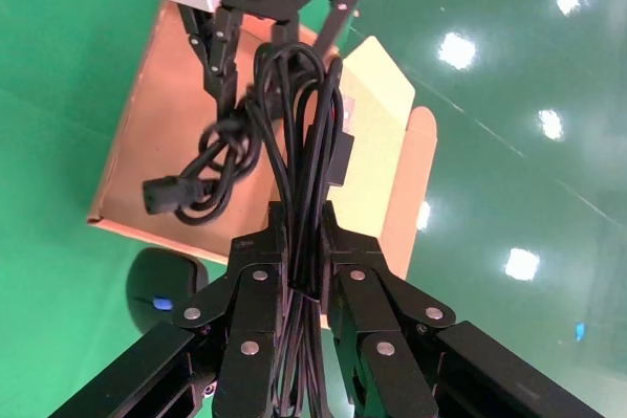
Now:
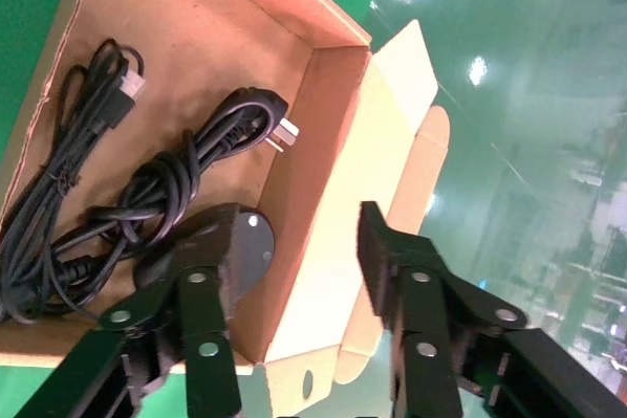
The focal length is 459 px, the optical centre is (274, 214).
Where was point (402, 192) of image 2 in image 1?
[401, 177]
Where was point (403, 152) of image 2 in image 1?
[396, 146]
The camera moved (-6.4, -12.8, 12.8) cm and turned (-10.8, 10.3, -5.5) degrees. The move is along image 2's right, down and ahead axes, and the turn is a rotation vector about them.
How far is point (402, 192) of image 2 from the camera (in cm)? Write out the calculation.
Match in image 1: (401, 177)
Lens distortion: small
Without the rotation = (401, 177) rotated by (10.8, -10.3, 5.5) degrees = (325, 99)
Shift in y = 99 - 192 = -93 px
Pixels from centre = 99 - 214 = -115 px
Depth = (focal length * move down - pixels from centre * move ahead) / shift = (459 * (-12.8) - (-115) * 12.8) / (-93) = (-5875.2 - (-1472)) / (-93) = -4403.2 / (-93) = 47.3 cm
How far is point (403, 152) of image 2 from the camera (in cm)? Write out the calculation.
Match in image 1: (396, 146)
Lens distortion: small
Without the rotation = (396, 146) rotated by (10.8, -10.3, 5.5) degrees = (324, 66)
Shift in y = 66 - 152 = -86 px
Pixels from centre = 66 - 214 = -148 px
Depth = (focal length * move down - pixels from centre * move ahead) / shift = (459 * (-12.8) - (-148) * 12.8) / (-86) = (-5875.2 - (-1894.4)) / (-86) = -3980.8 / (-86) = 46.3 cm
